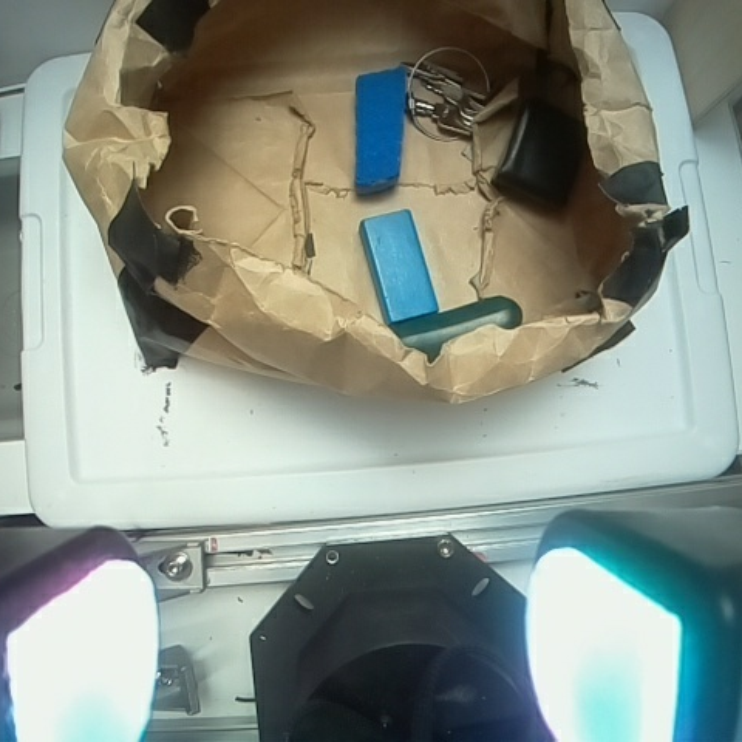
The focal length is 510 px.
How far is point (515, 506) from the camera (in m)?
0.287
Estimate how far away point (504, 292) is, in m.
0.295
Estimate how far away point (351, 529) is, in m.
0.288
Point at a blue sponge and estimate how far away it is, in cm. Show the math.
Position in the image: (382, 130)
Endpoints: (381, 71), (381, 192)
Apparent size = 192 - 71 = 121 px
Actual size ≈ 7.2 cm
Depth = focal length × actual size / apparent size = 510 × 7.2 / 121 = 30.3 cm
